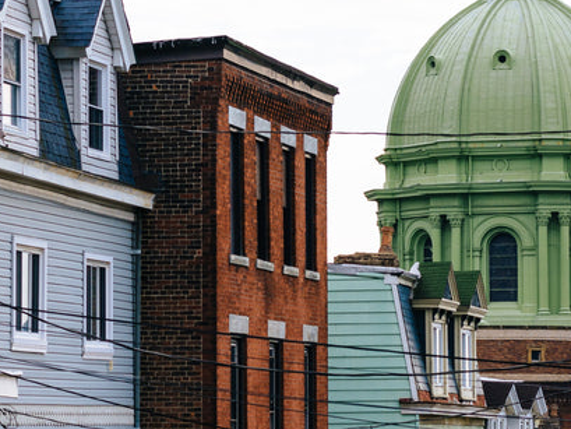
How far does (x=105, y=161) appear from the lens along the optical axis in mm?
35752

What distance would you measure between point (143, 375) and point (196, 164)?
141 inches

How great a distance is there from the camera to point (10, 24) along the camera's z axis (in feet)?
108

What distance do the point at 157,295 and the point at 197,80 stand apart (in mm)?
3631

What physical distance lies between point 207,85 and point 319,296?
7225 millimetres

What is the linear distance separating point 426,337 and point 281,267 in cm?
925

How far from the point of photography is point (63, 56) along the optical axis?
35.0 m

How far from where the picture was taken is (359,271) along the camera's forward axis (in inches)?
1876

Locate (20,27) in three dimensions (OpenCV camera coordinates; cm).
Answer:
(-393, -277, 3328)

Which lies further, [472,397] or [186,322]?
[472,397]

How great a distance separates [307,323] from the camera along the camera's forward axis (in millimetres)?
42429

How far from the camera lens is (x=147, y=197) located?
36.7m

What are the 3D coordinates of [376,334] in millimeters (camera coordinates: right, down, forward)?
(1892, 2504, 46873)

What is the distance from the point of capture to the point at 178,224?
3707 centimetres

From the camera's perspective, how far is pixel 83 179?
34.0 metres

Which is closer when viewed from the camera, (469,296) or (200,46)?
(200,46)

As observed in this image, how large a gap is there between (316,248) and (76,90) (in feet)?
30.6

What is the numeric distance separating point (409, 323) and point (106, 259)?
1441 centimetres

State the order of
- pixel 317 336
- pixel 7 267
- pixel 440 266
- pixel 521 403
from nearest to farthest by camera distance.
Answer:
pixel 7 267 → pixel 317 336 → pixel 440 266 → pixel 521 403

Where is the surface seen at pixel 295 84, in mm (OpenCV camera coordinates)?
(177, -2370, 41153)

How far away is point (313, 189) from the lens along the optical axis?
141 ft

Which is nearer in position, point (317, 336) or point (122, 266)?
point (122, 266)

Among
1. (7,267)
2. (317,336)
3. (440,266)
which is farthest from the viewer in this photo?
(440,266)
